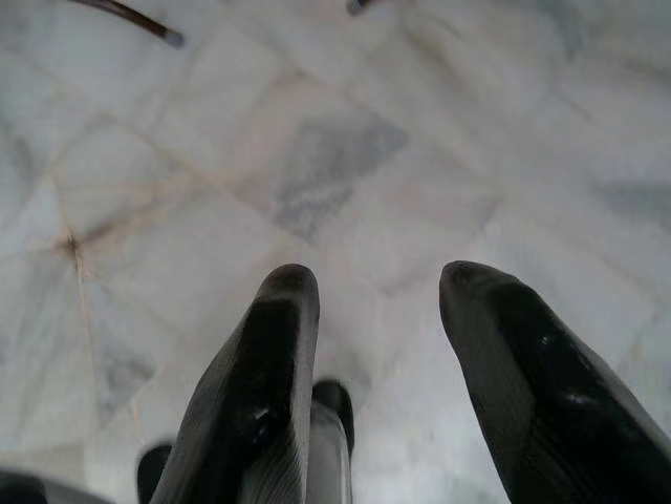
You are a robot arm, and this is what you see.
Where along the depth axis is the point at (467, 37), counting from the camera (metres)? 0.81m
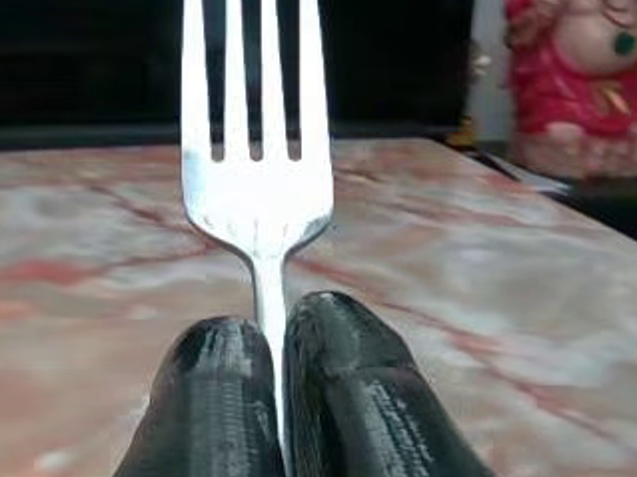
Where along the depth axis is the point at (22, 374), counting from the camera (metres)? 0.38m
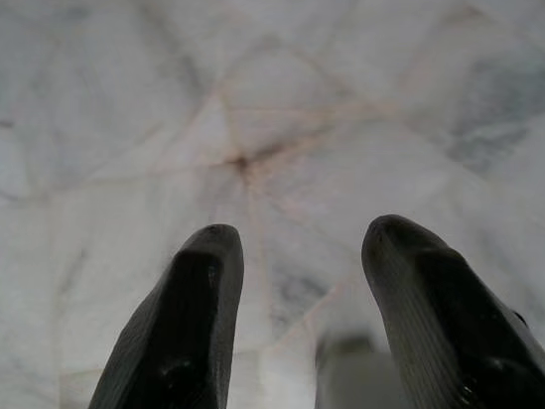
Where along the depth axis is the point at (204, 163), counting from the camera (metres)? 0.76m
